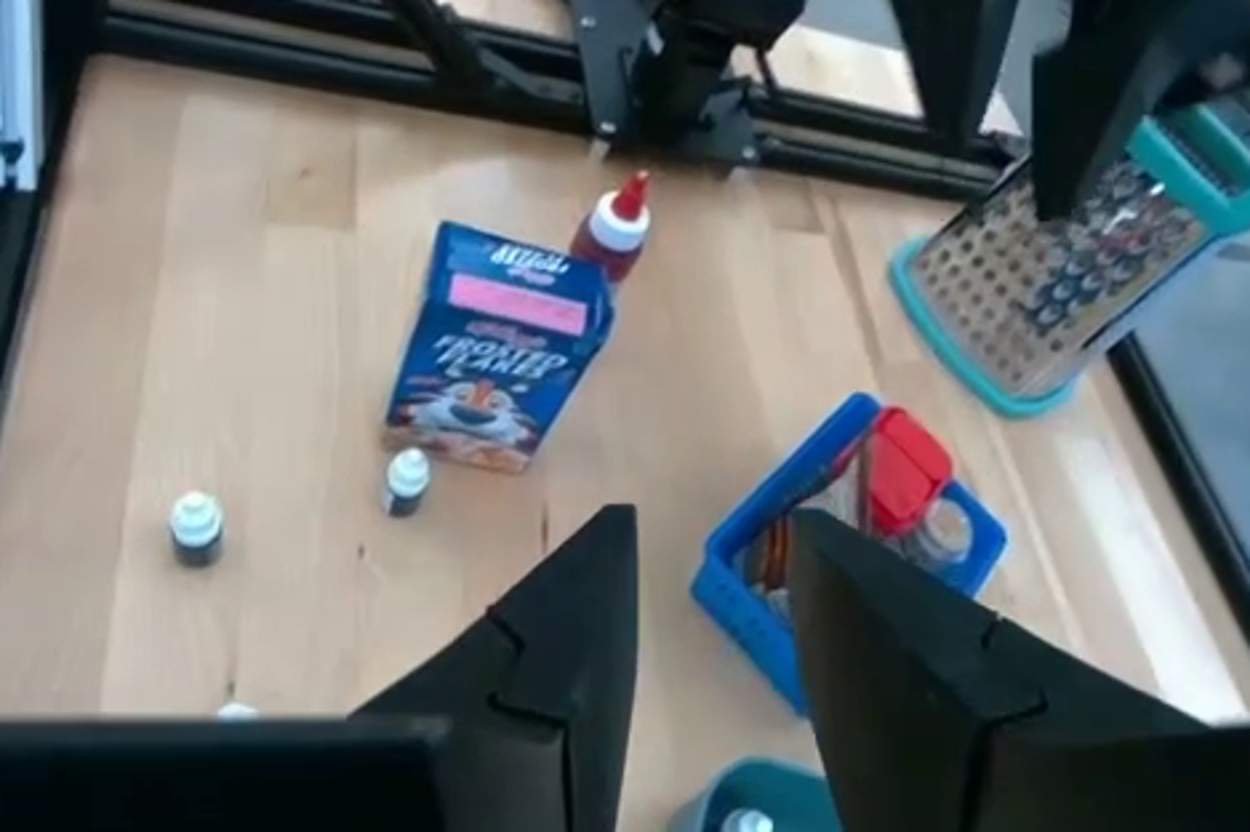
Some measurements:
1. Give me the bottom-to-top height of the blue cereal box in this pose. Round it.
13 centimetres
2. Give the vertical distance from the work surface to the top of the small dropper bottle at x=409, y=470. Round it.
4 centimetres
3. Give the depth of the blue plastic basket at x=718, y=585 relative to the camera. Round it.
41 centimetres
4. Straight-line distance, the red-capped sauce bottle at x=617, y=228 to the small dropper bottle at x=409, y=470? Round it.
15 centimetres
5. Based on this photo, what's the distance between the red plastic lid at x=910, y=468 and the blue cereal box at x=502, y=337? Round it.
21 centimetres
